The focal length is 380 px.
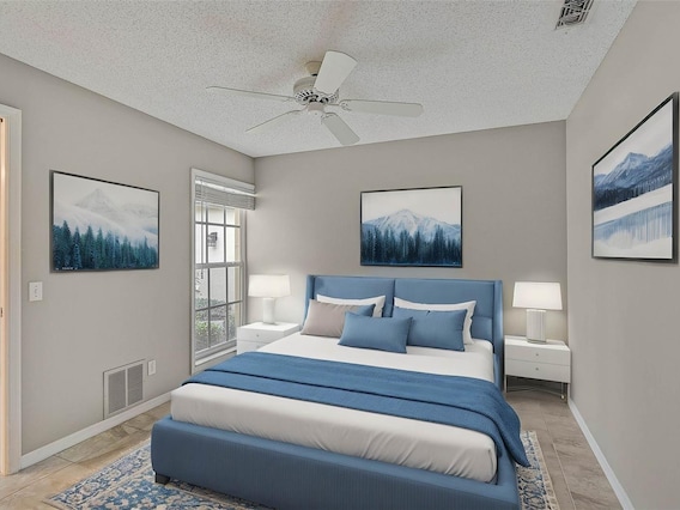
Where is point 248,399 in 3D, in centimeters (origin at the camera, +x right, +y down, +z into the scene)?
(-52, 81, 217)

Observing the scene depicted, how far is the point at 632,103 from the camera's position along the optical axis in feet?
6.36

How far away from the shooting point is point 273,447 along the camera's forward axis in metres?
1.98

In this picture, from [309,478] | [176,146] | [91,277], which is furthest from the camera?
[176,146]

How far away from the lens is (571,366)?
3.23m

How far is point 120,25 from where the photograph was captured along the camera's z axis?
2017mm

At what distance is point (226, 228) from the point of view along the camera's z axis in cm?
457

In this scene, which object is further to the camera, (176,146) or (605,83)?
(176,146)

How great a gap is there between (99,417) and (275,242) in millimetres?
2459

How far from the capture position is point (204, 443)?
210 centimetres

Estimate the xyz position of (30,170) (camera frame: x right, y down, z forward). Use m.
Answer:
(-1.98, -0.54, 2.46)

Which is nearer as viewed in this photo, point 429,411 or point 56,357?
point 429,411

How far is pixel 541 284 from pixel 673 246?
1.96 meters

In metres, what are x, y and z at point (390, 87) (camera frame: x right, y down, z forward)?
(0.36, -1.20, 2.75)

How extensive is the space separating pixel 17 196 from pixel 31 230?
23cm

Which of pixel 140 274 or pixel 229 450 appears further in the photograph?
pixel 140 274

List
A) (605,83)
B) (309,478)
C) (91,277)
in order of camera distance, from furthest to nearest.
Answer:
(91,277) > (605,83) > (309,478)

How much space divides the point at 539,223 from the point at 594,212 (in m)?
1.13

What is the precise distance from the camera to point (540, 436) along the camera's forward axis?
2799 millimetres

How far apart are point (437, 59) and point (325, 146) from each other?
209 cm

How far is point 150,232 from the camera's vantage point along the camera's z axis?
334 centimetres

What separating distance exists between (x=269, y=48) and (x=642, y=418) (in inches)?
108

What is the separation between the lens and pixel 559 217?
356 cm
